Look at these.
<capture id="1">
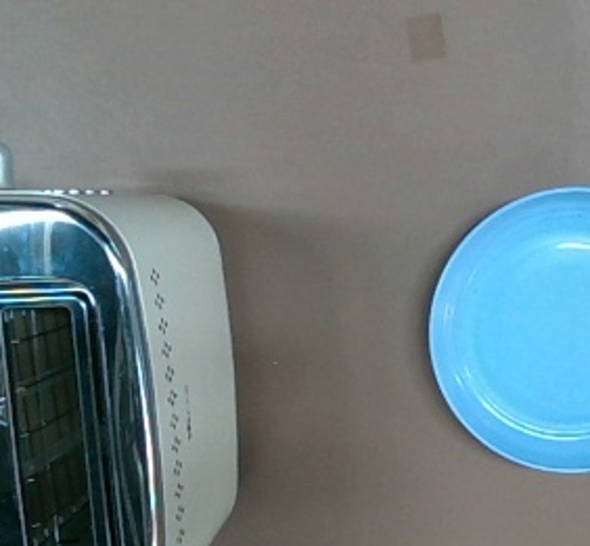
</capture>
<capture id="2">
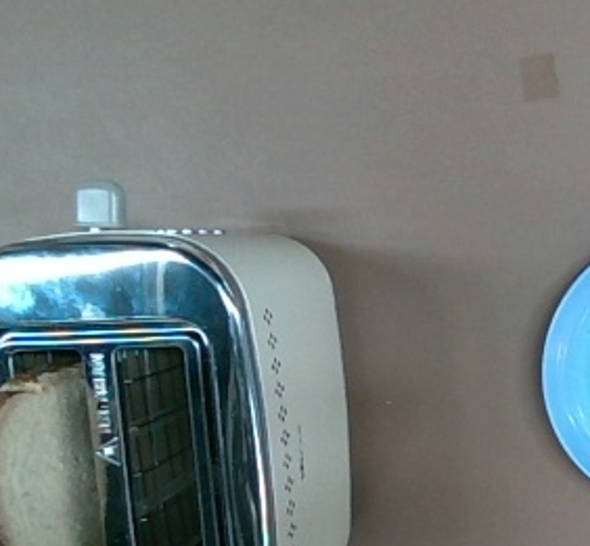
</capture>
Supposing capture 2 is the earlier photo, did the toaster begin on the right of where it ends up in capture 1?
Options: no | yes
yes
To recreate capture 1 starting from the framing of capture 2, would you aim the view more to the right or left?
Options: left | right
right
